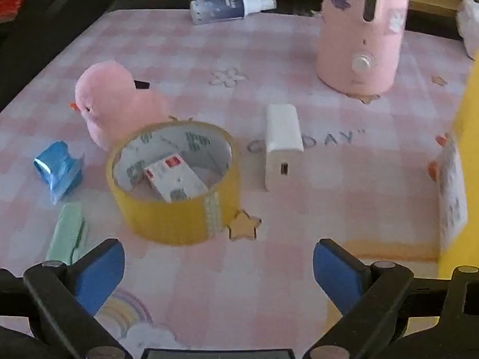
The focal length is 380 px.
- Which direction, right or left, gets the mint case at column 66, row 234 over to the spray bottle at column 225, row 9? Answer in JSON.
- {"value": "right"}
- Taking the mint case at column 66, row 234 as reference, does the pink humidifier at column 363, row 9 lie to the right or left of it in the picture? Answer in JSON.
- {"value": "right"}
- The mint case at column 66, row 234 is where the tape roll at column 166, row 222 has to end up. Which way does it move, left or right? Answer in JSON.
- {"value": "left"}
